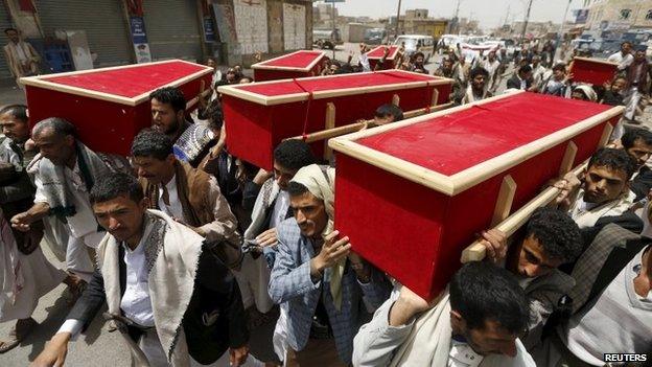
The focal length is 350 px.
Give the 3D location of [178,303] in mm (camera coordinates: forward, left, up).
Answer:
(1787, 760, -618)

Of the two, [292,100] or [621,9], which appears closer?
[292,100]

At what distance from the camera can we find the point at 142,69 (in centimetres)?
380

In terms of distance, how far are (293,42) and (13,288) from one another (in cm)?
2232

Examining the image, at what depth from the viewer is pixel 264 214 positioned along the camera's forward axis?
2514 mm

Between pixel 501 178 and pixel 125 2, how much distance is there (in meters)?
15.5

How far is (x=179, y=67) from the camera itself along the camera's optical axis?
13.9 ft

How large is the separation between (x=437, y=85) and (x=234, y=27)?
16145mm

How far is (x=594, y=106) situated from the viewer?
266 cm

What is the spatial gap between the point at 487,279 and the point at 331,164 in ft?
4.99

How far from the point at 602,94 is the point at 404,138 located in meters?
7.03

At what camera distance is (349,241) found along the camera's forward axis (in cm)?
162

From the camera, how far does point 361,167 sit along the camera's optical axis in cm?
144

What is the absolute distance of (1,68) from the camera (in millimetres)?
10148

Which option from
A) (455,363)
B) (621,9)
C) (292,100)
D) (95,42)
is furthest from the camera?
(621,9)

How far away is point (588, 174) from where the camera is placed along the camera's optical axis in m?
2.22

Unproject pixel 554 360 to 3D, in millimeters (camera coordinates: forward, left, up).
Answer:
(1902, -1249, -966)

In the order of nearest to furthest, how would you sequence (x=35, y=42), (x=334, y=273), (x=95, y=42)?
(x=334, y=273) < (x=35, y=42) < (x=95, y=42)

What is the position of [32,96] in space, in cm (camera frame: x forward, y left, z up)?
(278, 234, 69)

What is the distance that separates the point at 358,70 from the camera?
9.82 m

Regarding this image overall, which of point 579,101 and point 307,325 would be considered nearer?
point 307,325

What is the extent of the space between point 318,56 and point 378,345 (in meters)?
5.73

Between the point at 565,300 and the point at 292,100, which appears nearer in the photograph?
the point at 565,300
